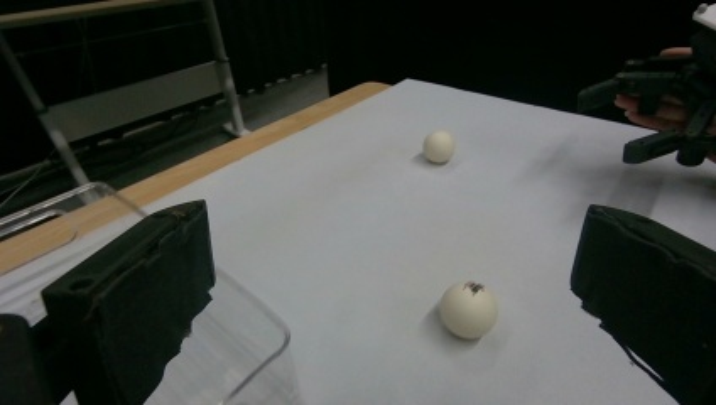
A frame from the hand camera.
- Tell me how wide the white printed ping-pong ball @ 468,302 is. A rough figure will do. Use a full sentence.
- To grasp the white printed ping-pong ball @ 468,302, the gripper must open about 4 centimeters.
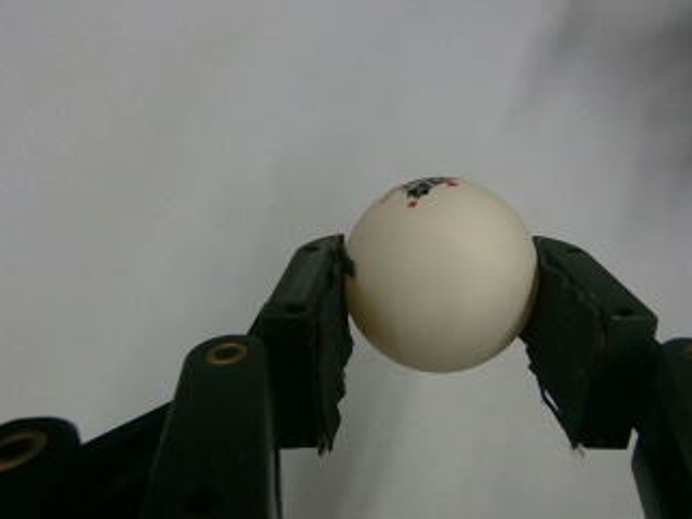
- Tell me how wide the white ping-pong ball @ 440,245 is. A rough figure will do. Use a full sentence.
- To grasp the white ping-pong ball @ 440,245, the gripper must open about 3 centimeters.
